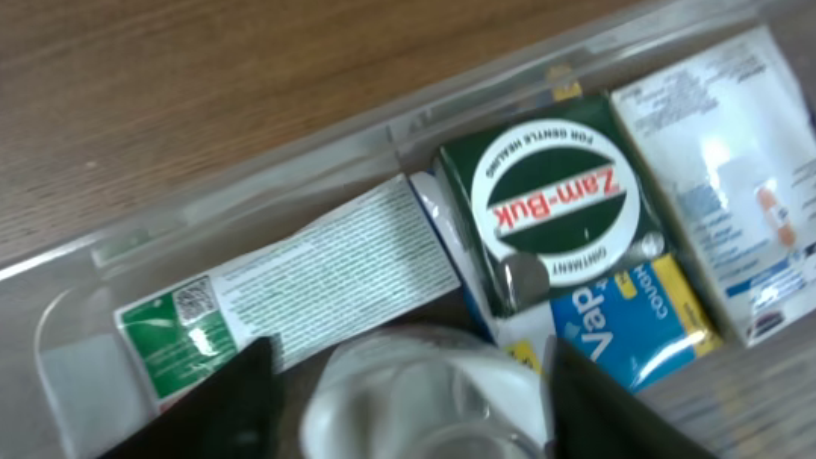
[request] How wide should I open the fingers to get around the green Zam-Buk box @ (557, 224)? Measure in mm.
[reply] 63 mm wide.
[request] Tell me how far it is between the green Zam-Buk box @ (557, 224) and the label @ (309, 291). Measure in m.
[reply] I'd say 0.092 m.
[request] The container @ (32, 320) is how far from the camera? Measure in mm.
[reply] Looks like 209 mm.
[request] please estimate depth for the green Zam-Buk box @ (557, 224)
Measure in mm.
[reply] It's 161 mm away.
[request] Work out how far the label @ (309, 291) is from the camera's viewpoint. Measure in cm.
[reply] I'd say 18.2 cm.
